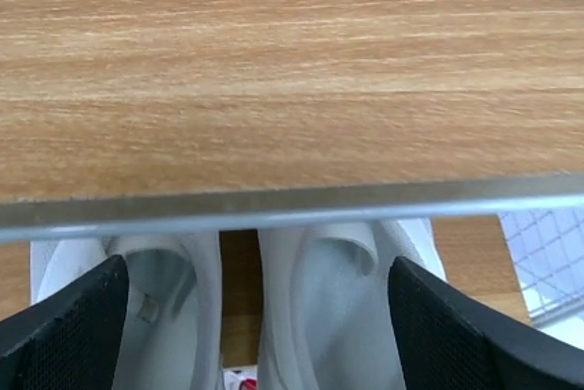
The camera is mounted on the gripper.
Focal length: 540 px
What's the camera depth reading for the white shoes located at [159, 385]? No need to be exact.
0.17m.
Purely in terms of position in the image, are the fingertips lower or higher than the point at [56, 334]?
Higher.
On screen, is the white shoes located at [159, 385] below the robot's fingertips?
Yes.
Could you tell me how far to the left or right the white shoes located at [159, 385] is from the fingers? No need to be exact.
Left: 0.03m.
